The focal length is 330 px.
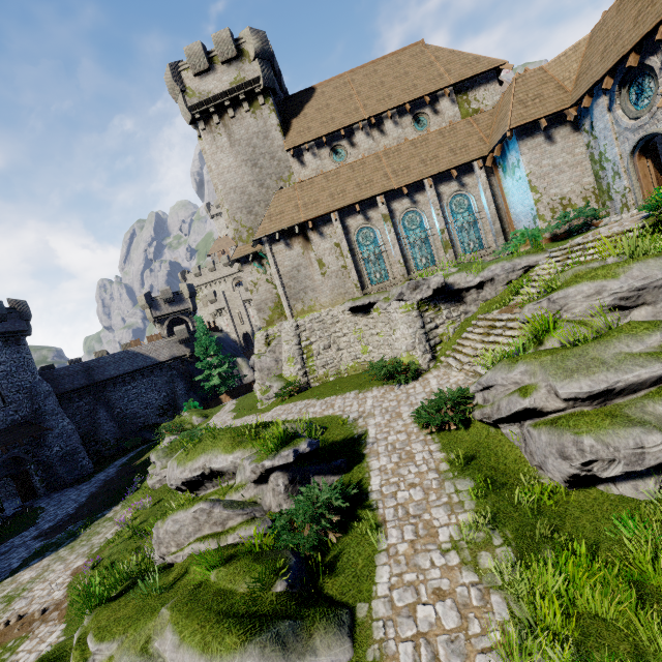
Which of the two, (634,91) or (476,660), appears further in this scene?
(634,91)

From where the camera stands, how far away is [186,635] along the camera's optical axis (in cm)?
489

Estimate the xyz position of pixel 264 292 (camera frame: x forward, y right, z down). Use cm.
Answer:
(2528, -510, -296)

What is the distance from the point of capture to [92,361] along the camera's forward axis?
121 feet

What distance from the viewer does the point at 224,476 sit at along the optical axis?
1141 cm

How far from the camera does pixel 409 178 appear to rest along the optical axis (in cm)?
2025

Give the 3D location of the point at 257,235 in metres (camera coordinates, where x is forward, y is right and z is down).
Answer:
(21.53, -4.81, -6.22)

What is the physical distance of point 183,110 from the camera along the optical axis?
24281mm

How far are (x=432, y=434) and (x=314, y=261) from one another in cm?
1462

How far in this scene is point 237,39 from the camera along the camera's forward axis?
76.4 ft

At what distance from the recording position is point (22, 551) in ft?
57.4

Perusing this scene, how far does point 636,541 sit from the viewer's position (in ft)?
16.9

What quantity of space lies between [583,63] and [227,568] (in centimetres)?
2439

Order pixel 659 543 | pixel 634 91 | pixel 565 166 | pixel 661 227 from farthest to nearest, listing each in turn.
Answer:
1. pixel 565 166
2. pixel 634 91
3. pixel 661 227
4. pixel 659 543

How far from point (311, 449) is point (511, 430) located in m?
4.97

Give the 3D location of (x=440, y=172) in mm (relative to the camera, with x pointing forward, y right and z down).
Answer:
(19766, 6516, -9481)

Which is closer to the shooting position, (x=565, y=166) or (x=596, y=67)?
(x=596, y=67)

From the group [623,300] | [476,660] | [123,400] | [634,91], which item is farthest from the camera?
[123,400]

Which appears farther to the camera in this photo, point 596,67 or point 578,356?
point 596,67

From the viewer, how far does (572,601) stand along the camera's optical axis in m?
4.65

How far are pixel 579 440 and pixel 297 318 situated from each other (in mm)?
17621

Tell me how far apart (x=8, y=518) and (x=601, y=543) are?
36417mm

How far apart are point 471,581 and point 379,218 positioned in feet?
63.1
